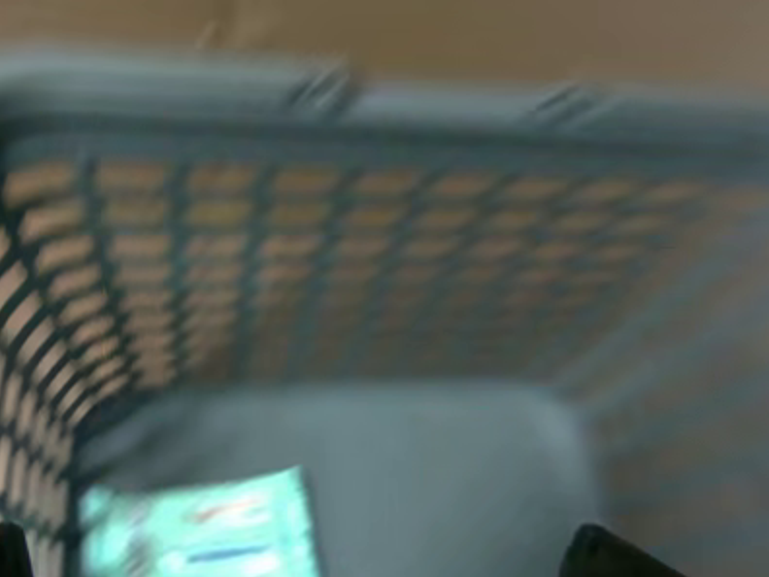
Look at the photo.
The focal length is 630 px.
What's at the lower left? A shiny mint-green packet
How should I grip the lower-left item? Pinch it gently by an edge so it isn't crushed or torn.
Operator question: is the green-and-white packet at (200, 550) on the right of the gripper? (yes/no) no
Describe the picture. A blurry view into a grey-blue plastic basket with lattice sides, holding a pale green packet at the lower left.
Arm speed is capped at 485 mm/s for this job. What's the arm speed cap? The arm speed cap is 485 mm/s.
